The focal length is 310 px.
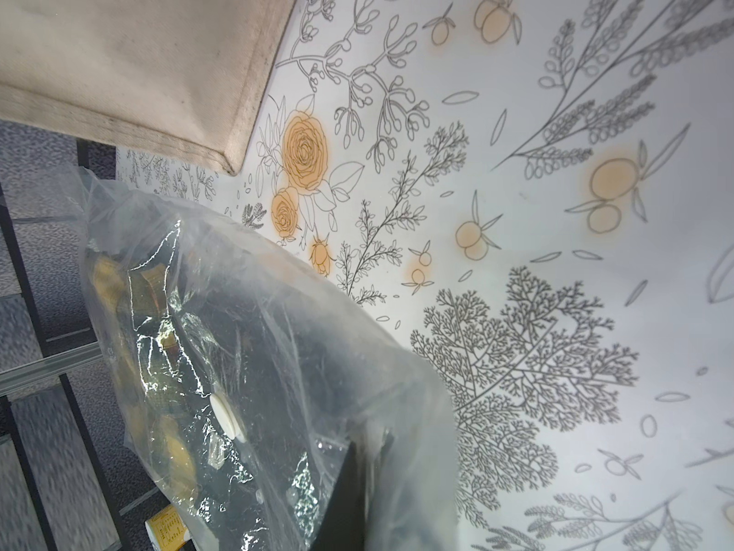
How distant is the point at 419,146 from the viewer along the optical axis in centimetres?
13.1

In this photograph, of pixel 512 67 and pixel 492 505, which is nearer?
pixel 512 67

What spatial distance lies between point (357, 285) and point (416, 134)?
7.9 cm

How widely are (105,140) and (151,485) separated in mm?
823

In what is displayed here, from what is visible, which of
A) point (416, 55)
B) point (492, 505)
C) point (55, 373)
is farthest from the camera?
point (55, 373)

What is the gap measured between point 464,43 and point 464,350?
0.371ft

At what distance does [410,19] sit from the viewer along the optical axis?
12.2cm

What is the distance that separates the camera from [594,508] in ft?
0.388

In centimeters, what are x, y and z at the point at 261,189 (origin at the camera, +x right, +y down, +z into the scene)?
(-7.2, -5.5, 21.1)

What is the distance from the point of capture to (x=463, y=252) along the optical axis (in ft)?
0.424

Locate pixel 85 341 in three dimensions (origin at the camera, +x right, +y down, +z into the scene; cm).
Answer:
(-66.3, 14.5, 72.6)

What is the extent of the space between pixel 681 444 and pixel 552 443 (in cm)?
3.9

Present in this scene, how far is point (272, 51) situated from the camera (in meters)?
0.172

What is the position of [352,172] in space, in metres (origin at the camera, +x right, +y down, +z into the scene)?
(-0.007, -0.049, 0.158)

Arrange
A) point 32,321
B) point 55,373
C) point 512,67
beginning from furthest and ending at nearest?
point 55,373 → point 32,321 → point 512,67

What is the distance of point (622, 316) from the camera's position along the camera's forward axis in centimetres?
10.0

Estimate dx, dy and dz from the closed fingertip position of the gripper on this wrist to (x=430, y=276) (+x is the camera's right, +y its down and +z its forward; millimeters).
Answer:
(28, -51, 47)

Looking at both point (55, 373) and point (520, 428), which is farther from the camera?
point (55, 373)

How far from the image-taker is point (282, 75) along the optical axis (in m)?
0.174

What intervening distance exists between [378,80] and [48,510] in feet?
3.074

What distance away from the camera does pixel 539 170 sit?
0.105 m

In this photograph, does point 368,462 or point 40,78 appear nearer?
point 368,462

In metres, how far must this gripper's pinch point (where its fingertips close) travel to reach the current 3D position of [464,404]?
0.068

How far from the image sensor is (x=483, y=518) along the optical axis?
153 mm

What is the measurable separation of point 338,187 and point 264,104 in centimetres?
7.5

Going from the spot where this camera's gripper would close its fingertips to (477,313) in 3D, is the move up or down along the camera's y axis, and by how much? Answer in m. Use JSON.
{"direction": "up", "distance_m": 0.036}

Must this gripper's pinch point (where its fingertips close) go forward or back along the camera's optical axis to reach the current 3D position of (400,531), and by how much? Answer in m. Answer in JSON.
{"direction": "back", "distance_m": 0.033}
